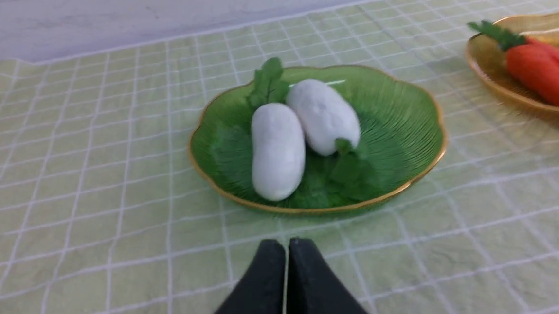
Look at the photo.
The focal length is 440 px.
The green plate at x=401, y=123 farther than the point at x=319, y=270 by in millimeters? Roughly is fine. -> ~371 millimetres
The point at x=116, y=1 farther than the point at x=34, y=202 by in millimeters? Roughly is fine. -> ~262 millimetres
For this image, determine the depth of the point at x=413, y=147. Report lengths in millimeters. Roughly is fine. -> ~433 millimetres
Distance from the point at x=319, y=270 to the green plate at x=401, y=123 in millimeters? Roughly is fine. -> ~395 millimetres
